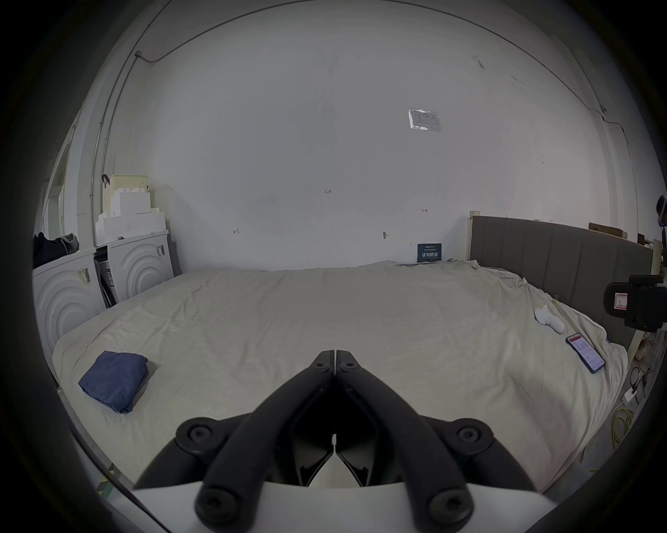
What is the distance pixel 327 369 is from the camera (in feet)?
0.291

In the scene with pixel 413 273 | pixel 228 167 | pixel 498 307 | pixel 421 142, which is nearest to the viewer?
pixel 498 307

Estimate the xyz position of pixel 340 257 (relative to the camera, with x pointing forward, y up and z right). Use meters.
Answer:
(1.228, 0.060, 0.042)

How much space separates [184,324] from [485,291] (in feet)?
3.575

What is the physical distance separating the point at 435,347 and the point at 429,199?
3.319 feet

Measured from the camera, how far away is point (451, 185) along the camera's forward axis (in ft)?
3.524

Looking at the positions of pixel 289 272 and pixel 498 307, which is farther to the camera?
pixel 289 272

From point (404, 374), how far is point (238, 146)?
1.487 m

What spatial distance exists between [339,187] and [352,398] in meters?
1.183

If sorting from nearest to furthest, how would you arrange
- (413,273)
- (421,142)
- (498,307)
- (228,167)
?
(498,307)
(413,273)
(421,142)
(228,167)

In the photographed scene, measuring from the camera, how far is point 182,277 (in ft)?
3.409

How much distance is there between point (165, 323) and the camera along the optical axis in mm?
504

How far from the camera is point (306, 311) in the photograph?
61.8cm

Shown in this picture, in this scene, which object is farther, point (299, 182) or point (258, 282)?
point (299, 182)

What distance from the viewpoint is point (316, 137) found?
1.047 m

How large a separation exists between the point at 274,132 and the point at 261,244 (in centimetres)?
75.4

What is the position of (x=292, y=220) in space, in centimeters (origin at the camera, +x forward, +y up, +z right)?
(118.7, 29.1, -26.1)

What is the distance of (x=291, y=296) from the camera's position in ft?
2.426

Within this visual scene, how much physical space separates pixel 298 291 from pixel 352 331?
0.361m

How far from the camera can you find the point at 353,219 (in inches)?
46.08

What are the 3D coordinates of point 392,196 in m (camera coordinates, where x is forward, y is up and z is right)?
(1.123, 0.431, 0.358)

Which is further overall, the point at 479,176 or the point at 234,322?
the point at 479,176

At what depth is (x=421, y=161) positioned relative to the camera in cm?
105.2
